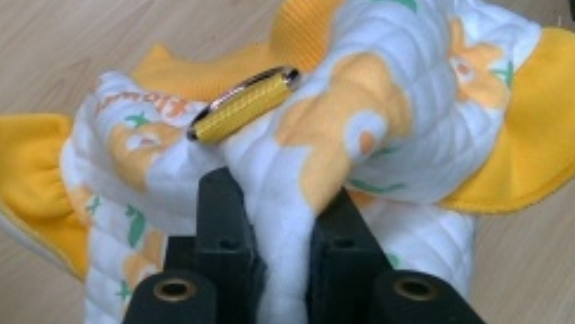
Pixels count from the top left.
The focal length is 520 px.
Query: Measure the straight-line distance from the yellow tag at (244,107) to the spot at (422,72).
a) 3.5 centimetres b) 1.6 centimetres
Result: a)
Query: How far is it from the garment at (375,121) over to the spot at (434,322)?
a) 11.9 centimetres b) 2.1 centimetres c) 3.7 centimetres d) 6.6 centimetres
Result: c)
Query: How far does the camera sit from the yellow tag at (244,107)?
a) 10.8 centimetres b) 6.2 centimetres c) 2.0 centimetres d) 3.5 centimetres
Result: a)
Query: What's the depth to the spot at (289,270)?
a) 11.9 centimetres b) 8.4 centimetres c) 5.9 centimetres
Result: b)
Query: How far apart are the spot at (289,270) and the spot at (337,263) in real space, point to point?
Result: 0.9 centimetres.
Query: How far from the camera would you say the garment at (375,121) is?
a) 9.2 centimetres b) 2.1 centimetres c) 4.4 centimetres d) 19.1 centimetres
Result: a)
Query: I'm trying to figure out if the spot at (422,72) or the spot at (117,22) is closer to the camera. Which?
a) the spot at (117,22) b) the spot at (422,72)
Result: b)
Query: Depth reading at the spot at (434,322)?
a) 12.6 centimetres b) 6.7 centimetres
Result: b)
